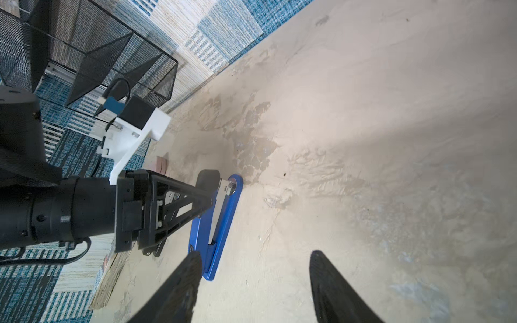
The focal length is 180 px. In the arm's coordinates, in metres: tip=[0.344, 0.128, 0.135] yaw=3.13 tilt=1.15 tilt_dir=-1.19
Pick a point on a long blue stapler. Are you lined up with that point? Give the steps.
Long blue stapler: pixel (227, 213)
Going straight down, the gripper lands at: (337, 267)
Offset right in the picture ≈ -0.148 m
Offset up in the picture ≈ 0.073 m
Picture right, in the arm's axes = (cos(yaw), sin(yaw)) = (cos(3.13), sin(3.13)) = (-1.000, 0.012)
Picture up, in the arm's axes = (-sin(yaw), cos(yaw)) = (-0.012, -1.000)
Move = offset right × picture right + offset up × picture up = -0.148 × (-1.000, 0.012) + 0.073 × (-0.012, -1.000) = (0.147, -0.075) m
Goal = tip + move = (0.344, 0.128) + (0.147, -0.075) = (0.491, 0.053) m
Length of the move = √(0.147² + (-0.075)²) = 0.165 m
Lined up (within 0.02 m)? 0.165 ≥ 0.02, so no
